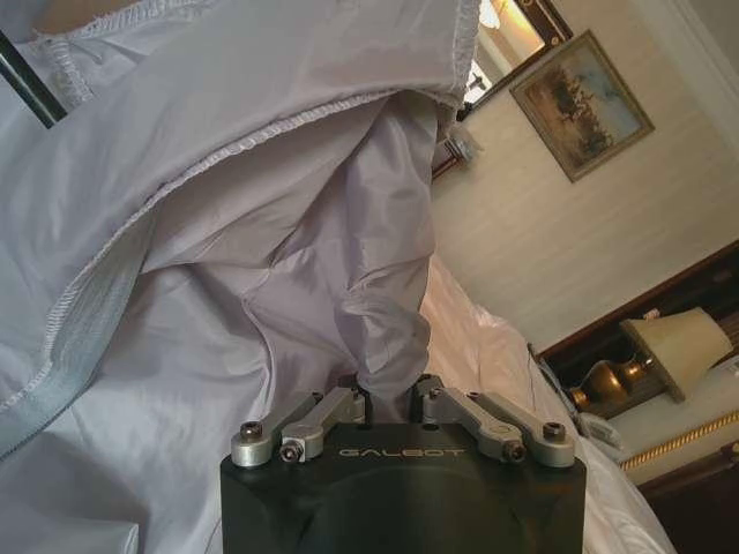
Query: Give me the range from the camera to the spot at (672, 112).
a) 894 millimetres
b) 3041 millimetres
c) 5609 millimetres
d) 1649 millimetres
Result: b) 3041 millimetres
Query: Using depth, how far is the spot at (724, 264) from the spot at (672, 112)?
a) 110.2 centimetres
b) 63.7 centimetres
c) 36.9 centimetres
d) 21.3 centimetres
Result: a) 110.2 centimetres
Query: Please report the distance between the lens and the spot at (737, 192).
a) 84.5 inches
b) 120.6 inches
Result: b) 120.6 inches
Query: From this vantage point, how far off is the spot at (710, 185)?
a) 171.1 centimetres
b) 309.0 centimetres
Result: b) 309.0 centimetres
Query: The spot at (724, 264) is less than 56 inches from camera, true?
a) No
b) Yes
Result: a) No
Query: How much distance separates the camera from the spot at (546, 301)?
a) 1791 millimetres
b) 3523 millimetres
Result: b) 3523 millimetres
